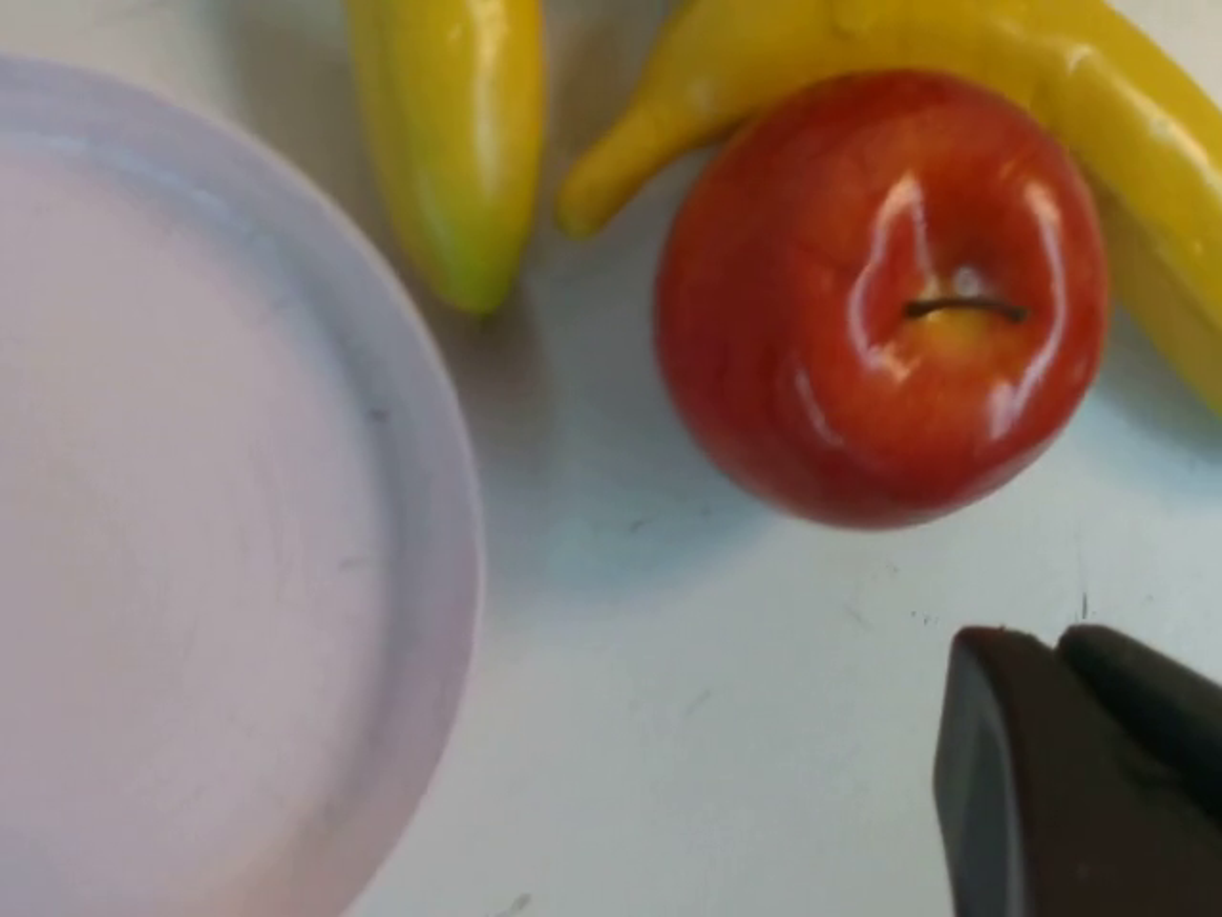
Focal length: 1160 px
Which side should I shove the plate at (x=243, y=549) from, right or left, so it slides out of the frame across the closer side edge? Right.
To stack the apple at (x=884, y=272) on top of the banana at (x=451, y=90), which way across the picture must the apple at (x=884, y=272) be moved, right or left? Left.
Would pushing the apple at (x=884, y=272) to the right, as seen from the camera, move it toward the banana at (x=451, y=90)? No.
